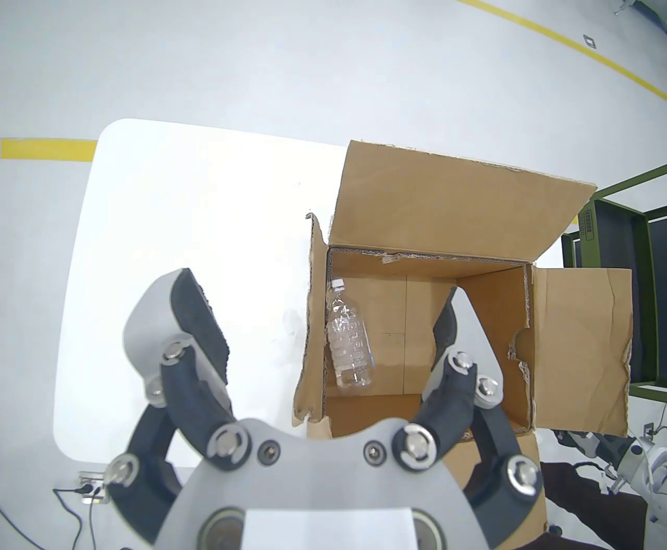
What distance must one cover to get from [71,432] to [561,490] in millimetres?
1406

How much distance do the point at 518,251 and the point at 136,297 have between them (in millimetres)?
586

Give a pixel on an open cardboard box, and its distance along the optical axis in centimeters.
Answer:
[577,334], 31.7 centimeters

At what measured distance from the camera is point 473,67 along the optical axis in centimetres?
140.5

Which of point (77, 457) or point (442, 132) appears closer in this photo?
point (77, 457)

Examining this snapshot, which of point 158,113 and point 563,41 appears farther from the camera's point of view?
point 563,41

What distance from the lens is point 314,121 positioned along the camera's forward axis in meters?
1.180

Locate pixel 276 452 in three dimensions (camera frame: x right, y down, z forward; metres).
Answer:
(-0.011, 0.041, 0.057)

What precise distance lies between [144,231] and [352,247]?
363 mm

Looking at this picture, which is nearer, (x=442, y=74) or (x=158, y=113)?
(x=158, y=113)

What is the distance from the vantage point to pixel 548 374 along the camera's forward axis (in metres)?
0.324

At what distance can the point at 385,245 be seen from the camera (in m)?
0.309

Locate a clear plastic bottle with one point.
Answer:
[351, 347]

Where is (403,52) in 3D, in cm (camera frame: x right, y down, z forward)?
(44.1, -126.5, 132.5)

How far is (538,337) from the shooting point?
0.334m

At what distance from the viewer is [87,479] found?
0.823 metres

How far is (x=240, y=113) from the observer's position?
1121 millimetres

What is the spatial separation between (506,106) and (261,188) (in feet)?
5.786

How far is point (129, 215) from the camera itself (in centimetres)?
41.5
